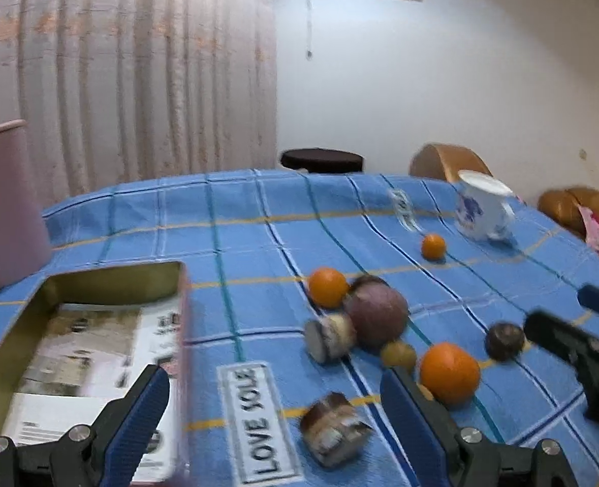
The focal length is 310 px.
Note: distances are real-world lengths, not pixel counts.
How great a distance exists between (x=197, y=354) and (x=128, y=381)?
5.8 centimetres

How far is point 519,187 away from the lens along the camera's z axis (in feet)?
7.413

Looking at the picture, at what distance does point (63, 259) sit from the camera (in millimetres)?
343

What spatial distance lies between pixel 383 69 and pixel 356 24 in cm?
46.4

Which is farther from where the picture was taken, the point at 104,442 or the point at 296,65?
the point at 296,65

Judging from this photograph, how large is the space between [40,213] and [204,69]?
1588mm

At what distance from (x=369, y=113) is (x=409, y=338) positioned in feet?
8.419

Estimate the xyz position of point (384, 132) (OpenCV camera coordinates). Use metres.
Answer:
(0.730, -0.955, 2.497)

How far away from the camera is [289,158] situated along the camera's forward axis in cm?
218.3

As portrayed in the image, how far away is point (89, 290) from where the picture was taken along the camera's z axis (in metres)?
0.244

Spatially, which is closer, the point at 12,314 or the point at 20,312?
the point at 20,312

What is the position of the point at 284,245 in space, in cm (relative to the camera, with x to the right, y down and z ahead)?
(-1.9, 0.3, 39.6)

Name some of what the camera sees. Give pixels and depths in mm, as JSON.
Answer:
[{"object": "small brown jar", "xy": [334, 430], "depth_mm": 136}, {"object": "open metal tin", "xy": [82, 341], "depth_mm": 211}]

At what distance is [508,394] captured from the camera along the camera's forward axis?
182mm

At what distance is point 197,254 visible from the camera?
0.362 meters

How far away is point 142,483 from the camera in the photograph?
85 millimetres

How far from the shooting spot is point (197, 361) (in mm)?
210

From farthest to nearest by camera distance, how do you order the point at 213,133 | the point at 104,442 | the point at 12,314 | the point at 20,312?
the point at 213,133 → the point at 12,314 → the point at 20,312 → the point at 104,442
